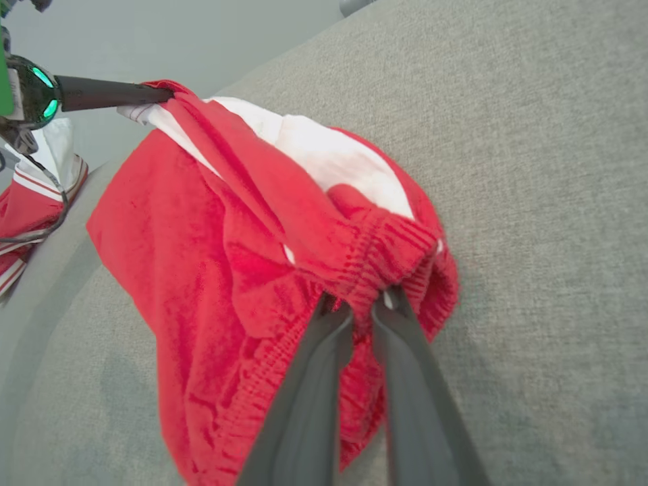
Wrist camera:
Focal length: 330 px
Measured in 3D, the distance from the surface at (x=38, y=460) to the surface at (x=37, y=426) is 1.0 inches.
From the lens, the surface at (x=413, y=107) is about 6.4 inches away.
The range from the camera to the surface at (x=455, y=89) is 6.0 inches.
